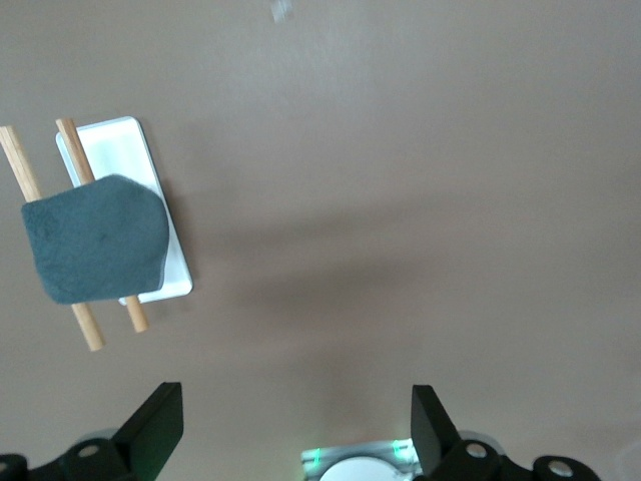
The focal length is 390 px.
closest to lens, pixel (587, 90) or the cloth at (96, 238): The cloth at (96, 238).
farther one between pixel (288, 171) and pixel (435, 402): Pixel (288, 171).
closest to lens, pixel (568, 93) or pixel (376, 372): Pixel (568, 93).
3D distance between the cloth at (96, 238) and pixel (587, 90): 23 inches.
